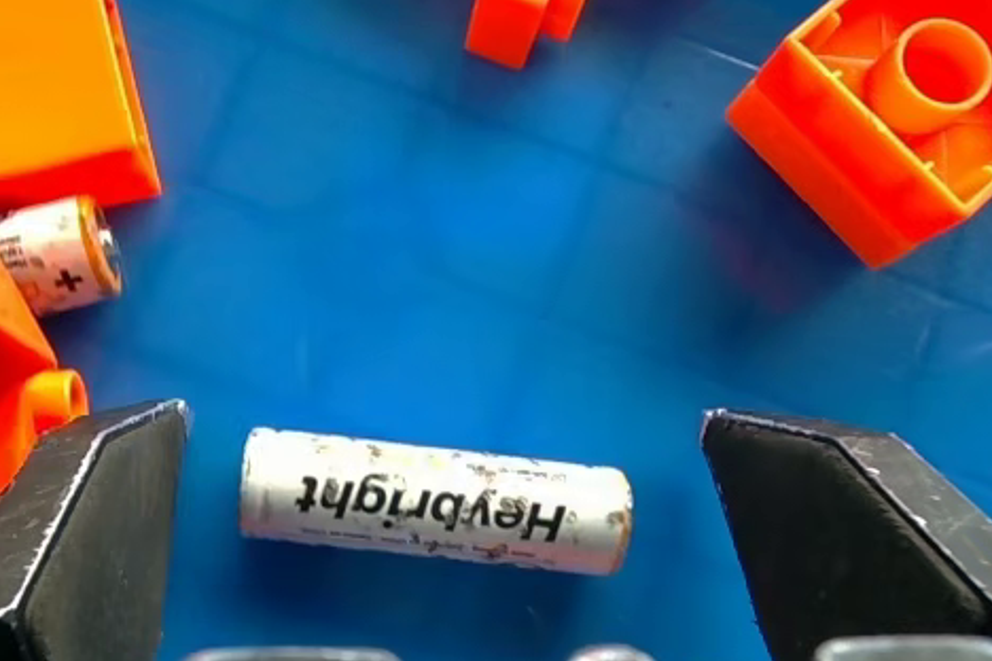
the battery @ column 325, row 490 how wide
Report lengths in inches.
0.5 inches.
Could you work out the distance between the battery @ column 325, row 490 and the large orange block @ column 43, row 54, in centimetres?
7.1 centimetres.
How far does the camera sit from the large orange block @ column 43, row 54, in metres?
0.112 metres.
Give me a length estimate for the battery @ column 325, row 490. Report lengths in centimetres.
4.9 centimetres.
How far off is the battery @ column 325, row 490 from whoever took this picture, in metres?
0.105 metres.
